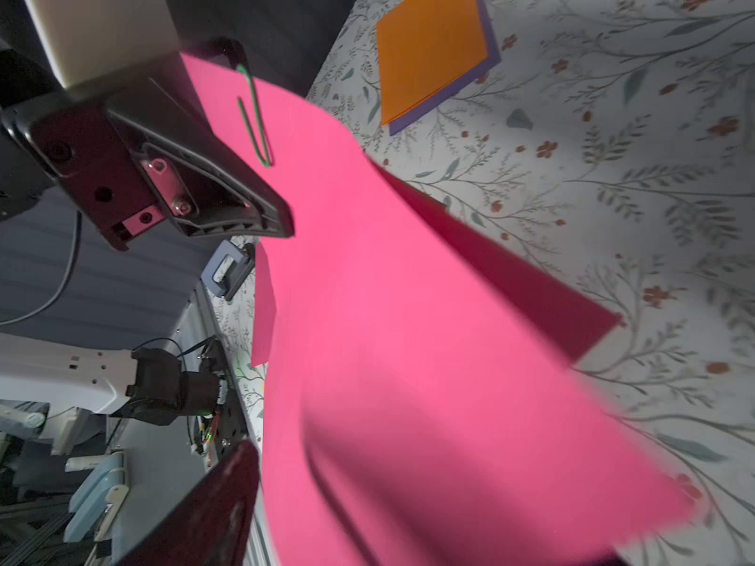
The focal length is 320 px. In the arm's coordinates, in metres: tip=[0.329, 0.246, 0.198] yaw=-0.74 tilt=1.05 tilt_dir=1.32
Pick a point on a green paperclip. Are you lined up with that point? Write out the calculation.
Green paperclip: pixel (255, 116)
Going straight down, the gripper lands at: (539, 440)
Offset right in the picture ≈ -0.015 m
Offset up in the picture ≈ 0.098 m
Picture right, in the arm's axes = (cos(yaw), sin(yaw)) = (cos(-0.74), sin(-0.74)) = (0.738, -0.674)
Picture up, in the arm's axes = (-sin(yaw), cos(yaw)) = (0.674, 0.738)
Move = offset right × picture right + offset up × picture up = -0.015 × (0.738, -0.674) + 0.098 × (0.674, 0.738) = (0.055, 0.082) m
Goal = tip + move = (0.329, 0.246) + (0.055, 0.082) = (0.384, 0.328) m
Length of the move = √(0.055² + 0.082²) = 0.099 m
Lined up (within 0.02 m)? 0.099 ≥ 0.02, so no
